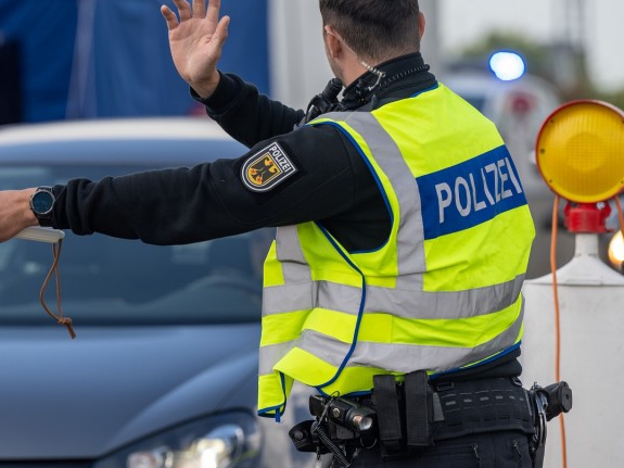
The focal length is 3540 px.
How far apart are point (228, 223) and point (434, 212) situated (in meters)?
0.39

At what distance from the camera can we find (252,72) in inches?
1488

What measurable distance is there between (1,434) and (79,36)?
78.5 feet

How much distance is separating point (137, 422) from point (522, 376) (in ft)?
3.42

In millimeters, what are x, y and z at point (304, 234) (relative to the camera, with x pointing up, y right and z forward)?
(0, -15, 6906)

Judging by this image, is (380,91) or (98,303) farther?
(98,303)

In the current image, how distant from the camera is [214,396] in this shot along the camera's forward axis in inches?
373

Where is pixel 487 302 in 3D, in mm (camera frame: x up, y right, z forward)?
(-134, 344, 6939)

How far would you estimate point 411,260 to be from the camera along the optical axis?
22.0ft

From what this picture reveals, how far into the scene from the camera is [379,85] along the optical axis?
22.8 ft

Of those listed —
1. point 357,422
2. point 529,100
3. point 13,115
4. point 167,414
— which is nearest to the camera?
point 357,422

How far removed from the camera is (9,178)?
11.9m

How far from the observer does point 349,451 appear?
22.7 feet

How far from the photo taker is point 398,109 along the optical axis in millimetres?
6858

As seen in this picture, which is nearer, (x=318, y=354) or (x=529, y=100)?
(x=318, y=354)

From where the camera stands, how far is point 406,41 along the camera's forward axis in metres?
7.00

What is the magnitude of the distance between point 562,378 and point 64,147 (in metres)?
3.89

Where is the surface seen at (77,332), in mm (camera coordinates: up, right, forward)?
(-294, -697, 10532)

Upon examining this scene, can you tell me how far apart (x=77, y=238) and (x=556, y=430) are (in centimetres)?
289

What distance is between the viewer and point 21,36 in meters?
33.7

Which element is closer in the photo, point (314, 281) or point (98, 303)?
point (314, 281)

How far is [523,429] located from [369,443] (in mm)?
372

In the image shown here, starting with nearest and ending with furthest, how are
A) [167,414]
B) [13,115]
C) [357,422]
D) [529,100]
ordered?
[357,422], [167,414], [529,100], [13,115]
